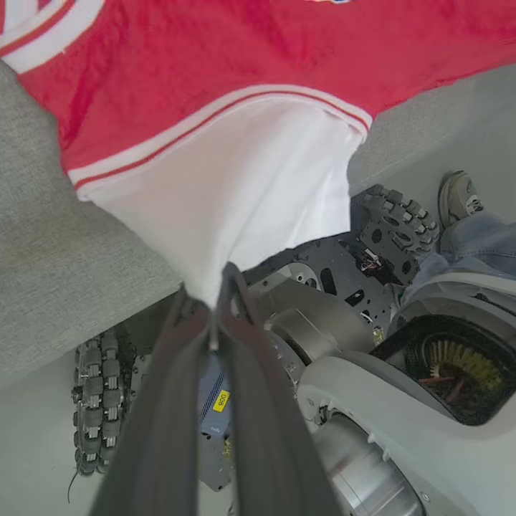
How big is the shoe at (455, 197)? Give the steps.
Real span ~ 9.9 cm
Edges: (438, 205), (475, 189)
Span in pixels = sqrt((475 - 438)**2 + (205 - 189)**2) = 40 px
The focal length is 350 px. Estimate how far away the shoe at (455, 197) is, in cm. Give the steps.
Distance from the camera = focal length * real span / span in pixels = 350 * 9.9 / 40 = 86.6 cm
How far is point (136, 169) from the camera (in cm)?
17.0
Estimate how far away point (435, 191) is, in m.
0.82
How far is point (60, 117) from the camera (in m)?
0.17
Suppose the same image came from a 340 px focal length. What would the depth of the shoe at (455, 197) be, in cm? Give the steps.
Distance from the camera = focal length * real span / span in pixels = 340 * 9.9 / 40 = 84.2 cm
